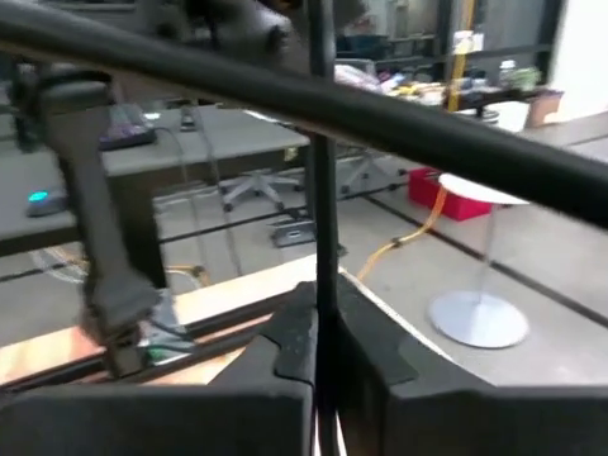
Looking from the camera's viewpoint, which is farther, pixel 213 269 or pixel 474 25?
pixel 474 25

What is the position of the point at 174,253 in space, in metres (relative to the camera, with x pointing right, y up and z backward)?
(-0.804, -0.160, -2.492)

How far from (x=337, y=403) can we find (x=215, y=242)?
8.504 feet

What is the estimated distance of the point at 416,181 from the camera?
3047 mm

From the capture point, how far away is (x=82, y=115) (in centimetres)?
39.6

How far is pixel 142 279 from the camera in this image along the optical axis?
52.4 centimetres

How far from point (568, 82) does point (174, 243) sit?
4218 mm

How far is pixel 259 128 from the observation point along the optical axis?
1.002 metres

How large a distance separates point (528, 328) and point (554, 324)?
11.5cm

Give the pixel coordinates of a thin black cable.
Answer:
[324, 177]

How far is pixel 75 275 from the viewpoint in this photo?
7.425ft

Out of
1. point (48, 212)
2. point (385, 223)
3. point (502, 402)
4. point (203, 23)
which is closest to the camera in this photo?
point (502, 402)

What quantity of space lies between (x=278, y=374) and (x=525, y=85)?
10.043 ft

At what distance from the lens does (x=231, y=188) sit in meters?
3.176

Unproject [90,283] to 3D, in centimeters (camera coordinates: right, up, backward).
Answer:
(-25.9, -6.7, -48.3)

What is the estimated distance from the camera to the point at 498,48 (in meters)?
4.151

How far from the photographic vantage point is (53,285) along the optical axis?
218.1 cm

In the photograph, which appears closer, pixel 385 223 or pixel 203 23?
pixel 203 23
